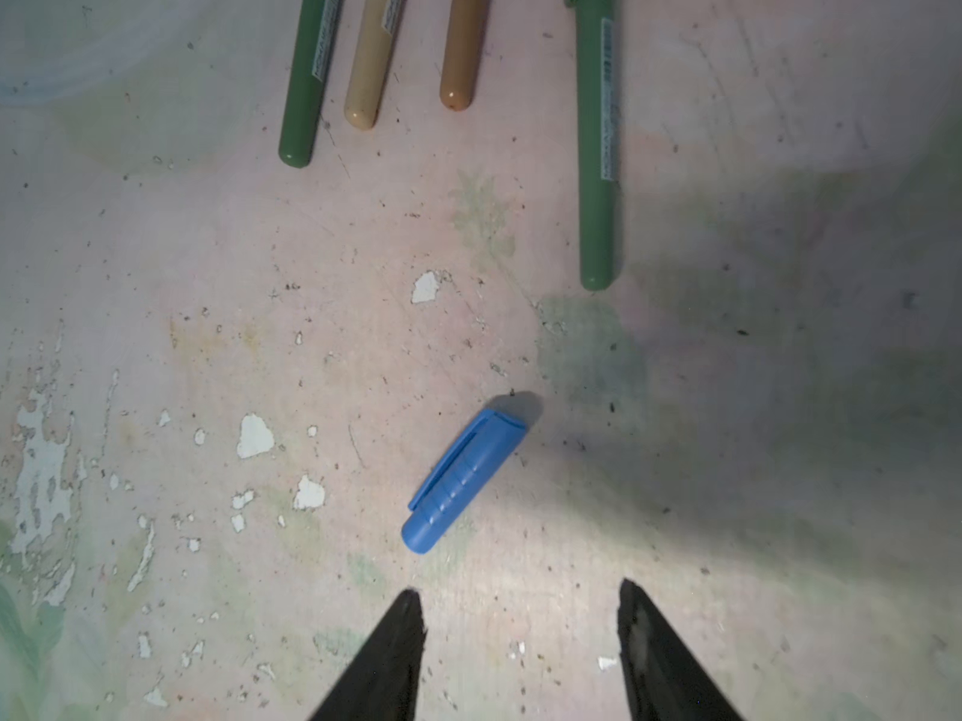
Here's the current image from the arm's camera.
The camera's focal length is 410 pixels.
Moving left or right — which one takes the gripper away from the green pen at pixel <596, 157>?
left
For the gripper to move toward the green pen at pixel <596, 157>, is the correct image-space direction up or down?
up
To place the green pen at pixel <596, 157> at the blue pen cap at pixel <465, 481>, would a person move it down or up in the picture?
down
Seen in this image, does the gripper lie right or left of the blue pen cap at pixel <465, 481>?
right
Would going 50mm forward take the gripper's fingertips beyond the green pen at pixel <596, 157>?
no
